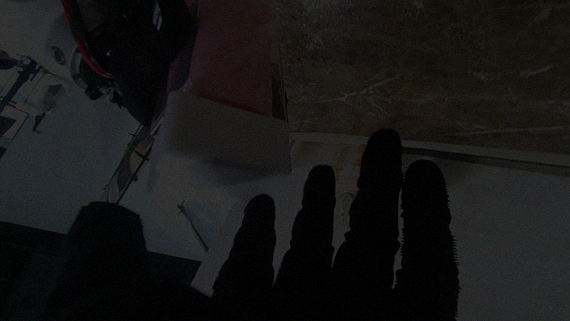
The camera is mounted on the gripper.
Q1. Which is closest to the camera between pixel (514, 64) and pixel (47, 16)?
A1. Pixel (47, 16).

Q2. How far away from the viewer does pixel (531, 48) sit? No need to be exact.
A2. 24 cm.

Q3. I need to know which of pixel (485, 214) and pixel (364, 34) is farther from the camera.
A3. Pixel (485, 214).

